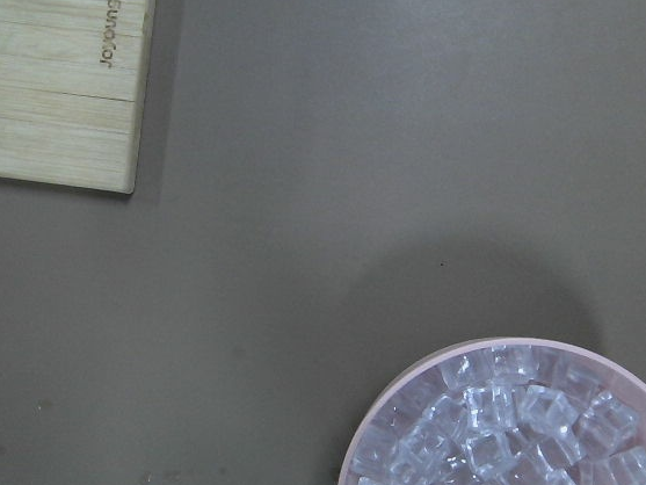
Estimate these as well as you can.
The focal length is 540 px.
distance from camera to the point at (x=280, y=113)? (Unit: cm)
Approximately 38.3 cm.

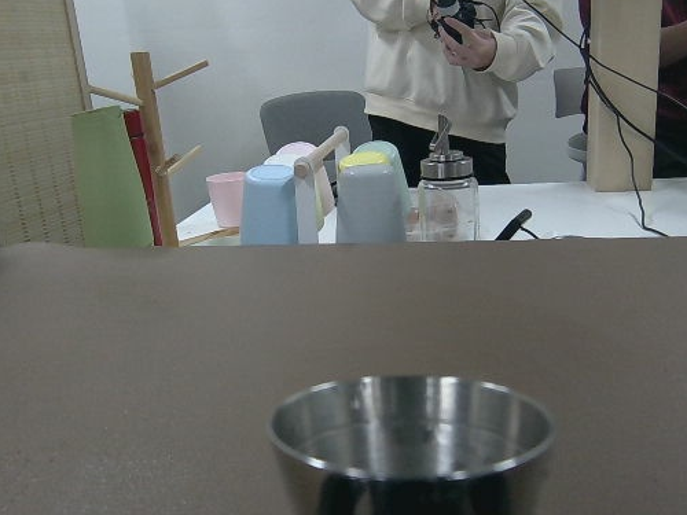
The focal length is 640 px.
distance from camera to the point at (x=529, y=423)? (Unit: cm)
Approximately 28.9 cm.

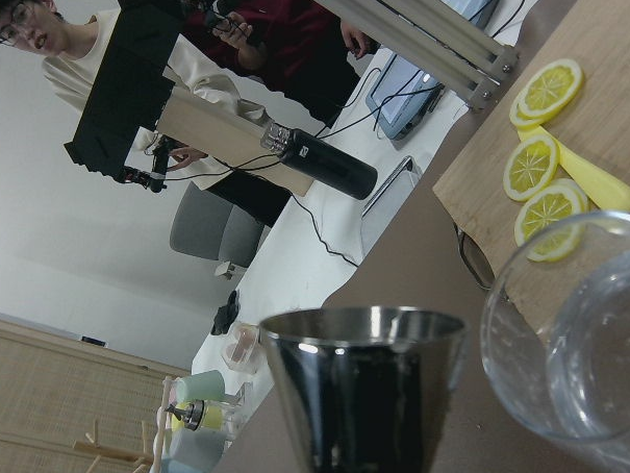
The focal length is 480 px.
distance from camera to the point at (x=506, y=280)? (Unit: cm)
Approximately 15.5 cm.

